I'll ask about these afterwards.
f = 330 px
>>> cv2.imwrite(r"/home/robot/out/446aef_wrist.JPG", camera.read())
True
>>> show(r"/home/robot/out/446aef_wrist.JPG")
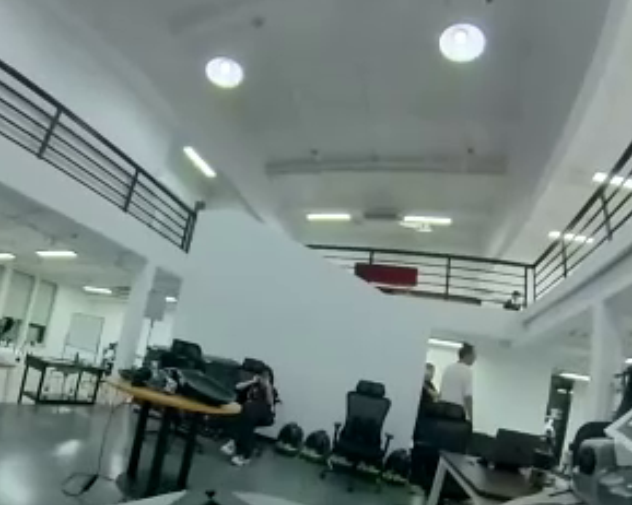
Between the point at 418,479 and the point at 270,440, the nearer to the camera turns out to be the point at 418,479.
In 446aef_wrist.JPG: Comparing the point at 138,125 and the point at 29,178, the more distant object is the point at 138,125.
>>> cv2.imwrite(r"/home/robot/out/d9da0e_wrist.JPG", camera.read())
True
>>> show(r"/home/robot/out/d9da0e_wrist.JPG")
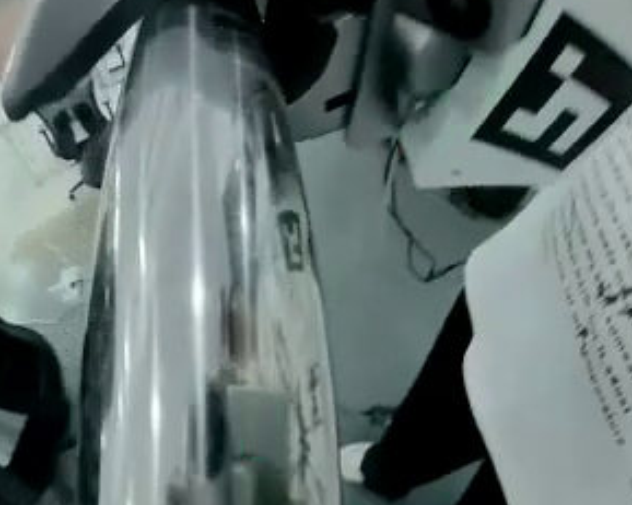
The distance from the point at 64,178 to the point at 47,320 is 2.29 metres.
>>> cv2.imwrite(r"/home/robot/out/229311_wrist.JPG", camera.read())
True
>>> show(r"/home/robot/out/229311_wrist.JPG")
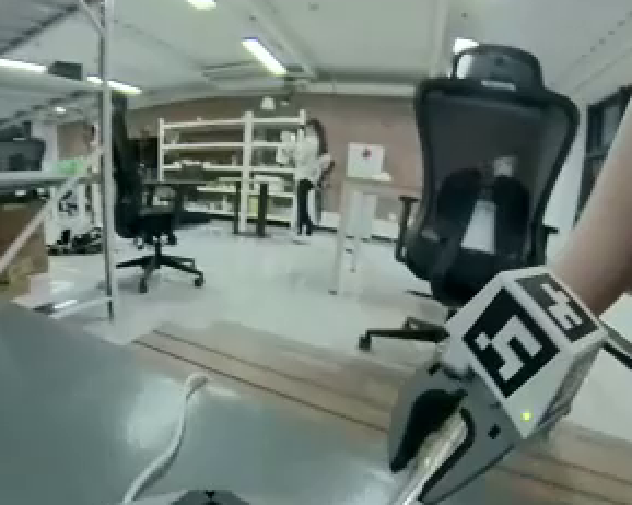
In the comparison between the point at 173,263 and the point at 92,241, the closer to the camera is the point at 173,263.
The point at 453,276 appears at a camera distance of 1.16 metres.
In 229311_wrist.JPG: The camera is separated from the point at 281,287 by 2.28 metres.
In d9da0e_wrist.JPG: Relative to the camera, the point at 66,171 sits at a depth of 2.80 metres.
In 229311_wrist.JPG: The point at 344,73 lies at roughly 5.68 metres from the camera.
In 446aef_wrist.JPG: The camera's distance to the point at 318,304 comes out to 4.82 metres.
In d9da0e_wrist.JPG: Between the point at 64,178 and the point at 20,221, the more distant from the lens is the point at 64,178.
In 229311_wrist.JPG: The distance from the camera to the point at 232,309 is 1.72 metres.
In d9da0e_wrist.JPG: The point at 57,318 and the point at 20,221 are 1.89 metres apart.
